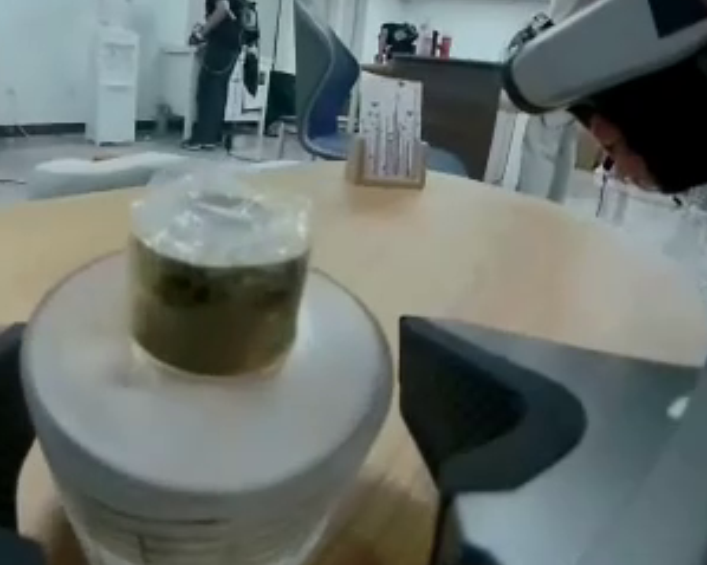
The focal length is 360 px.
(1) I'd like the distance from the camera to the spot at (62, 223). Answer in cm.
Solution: 20.2 cm
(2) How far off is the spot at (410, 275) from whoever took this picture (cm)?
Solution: 27.7 cm
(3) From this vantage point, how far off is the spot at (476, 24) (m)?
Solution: 5.008 m
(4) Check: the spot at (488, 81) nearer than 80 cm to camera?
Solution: no
